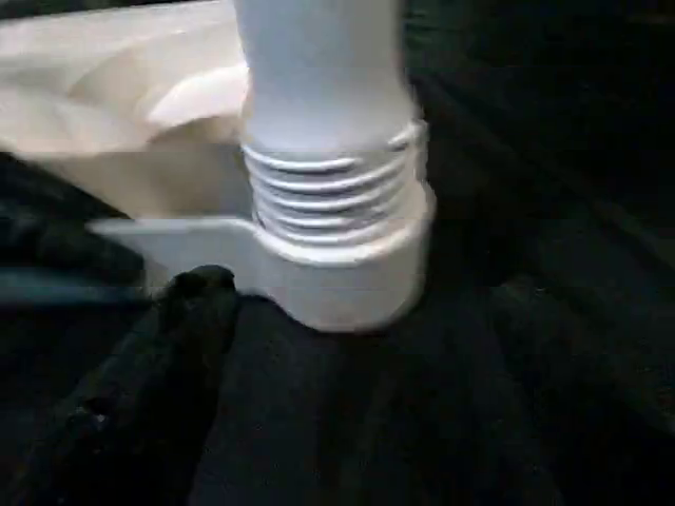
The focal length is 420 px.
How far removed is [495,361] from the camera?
128mm

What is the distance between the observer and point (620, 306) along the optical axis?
0.138 metres

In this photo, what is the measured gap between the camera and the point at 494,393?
121mm

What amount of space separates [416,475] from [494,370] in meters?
0.040

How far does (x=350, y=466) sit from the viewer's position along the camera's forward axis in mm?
109

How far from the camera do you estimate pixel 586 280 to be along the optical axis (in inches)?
5.81

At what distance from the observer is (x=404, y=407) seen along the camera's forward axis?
12.0 centimetres

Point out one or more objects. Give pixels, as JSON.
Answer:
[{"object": "corner socket", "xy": [348, 275]}]

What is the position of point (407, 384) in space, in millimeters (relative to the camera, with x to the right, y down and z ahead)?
(21, 38, 126)

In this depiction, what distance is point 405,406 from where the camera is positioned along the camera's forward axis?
12.1 cm

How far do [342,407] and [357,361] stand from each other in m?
0.016

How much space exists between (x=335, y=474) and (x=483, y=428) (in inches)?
1.66

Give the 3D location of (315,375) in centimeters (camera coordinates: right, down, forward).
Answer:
(-0.7, 3.6, 13.0)

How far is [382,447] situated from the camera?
0.113 m
